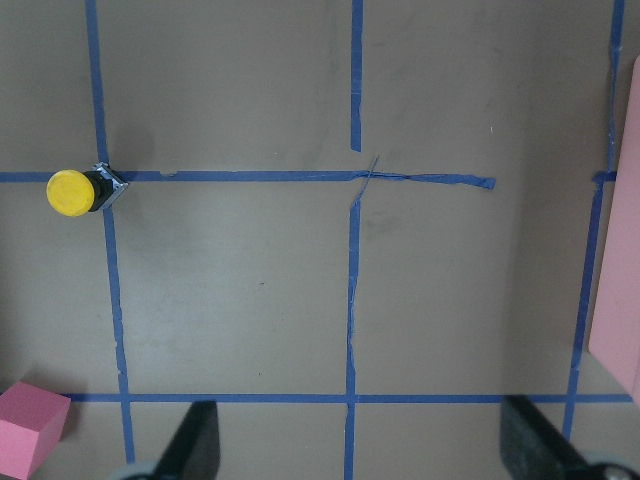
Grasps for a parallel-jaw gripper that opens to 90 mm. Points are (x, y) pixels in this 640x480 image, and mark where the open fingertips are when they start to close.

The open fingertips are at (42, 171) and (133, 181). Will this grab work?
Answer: Yes

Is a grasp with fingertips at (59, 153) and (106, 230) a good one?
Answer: Yes

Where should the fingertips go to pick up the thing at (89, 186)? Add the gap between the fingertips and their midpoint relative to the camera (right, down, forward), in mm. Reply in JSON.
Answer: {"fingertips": [[78, 156], [96, 223]], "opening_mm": 59, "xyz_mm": [-206, -45, 408]}

